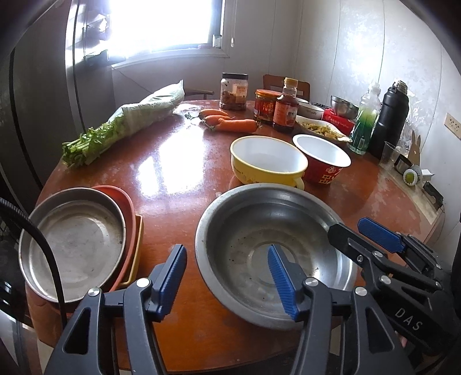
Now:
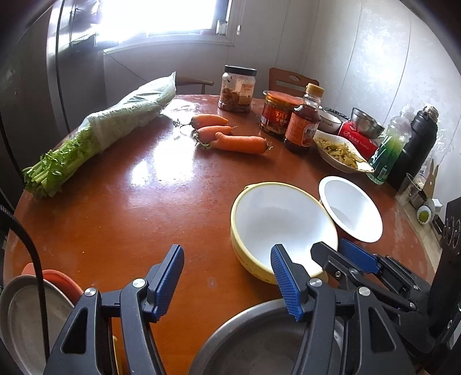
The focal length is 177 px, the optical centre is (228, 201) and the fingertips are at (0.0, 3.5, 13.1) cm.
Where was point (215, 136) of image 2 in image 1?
[218, 121]
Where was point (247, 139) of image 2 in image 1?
[242, 121]
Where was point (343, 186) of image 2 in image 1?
[315, 140]
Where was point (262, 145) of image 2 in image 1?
[253, 125]
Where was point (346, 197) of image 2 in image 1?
[319, 148]
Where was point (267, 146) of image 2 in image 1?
[257, 126]
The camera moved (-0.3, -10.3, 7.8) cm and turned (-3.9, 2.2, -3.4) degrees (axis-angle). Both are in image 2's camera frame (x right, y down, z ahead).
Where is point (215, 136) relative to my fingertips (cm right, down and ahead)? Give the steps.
In image 1: (218, 121)
Lens distortion: too large to triangulate
Depth ≈ 30.2 cm
Right of the camera ≈ -2.4 cm
Down from the camera ≈ -11.7 cm
Offset = (right, down, depth) - fingertips = (-2.4, -11.7, 30.2) - (0.0, 3.5, 13.1) = (-2.4, -15.2, 17.1) cm
If I closed now, would that point be between the fingertips? no
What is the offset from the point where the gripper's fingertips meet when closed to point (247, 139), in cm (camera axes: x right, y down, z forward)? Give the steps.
In image 1: (242, 121)
Lens distortion: too large to triangulate
Depth ≈ 29.5 cm
Right of the camera ≈ 3.3 cm
Down from the camera ≈ -10.8 cm
Offset = (right, down, depth) - fingertips = (3.3, -10.8, 29.5) - (0.0, 3.5, 13.1) = (3.3, -14.3, 16.4) cm
If I closed now, would that point be between the fingertips? no
